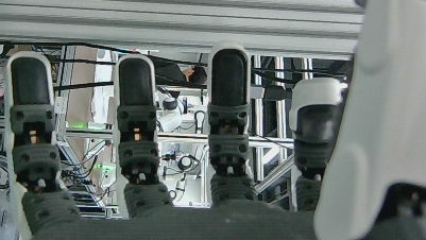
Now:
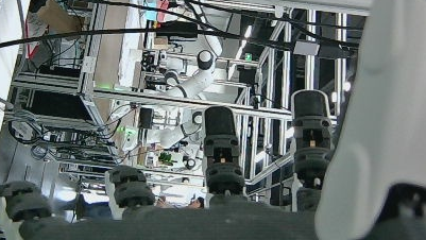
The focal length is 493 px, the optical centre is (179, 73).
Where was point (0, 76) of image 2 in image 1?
out of view
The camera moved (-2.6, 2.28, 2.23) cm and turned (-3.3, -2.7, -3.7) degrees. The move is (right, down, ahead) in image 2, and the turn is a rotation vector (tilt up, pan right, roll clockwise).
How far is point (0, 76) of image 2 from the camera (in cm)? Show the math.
In image 1: out of view, so can't triangulate
Estimated depth ≈ 109.2 cm
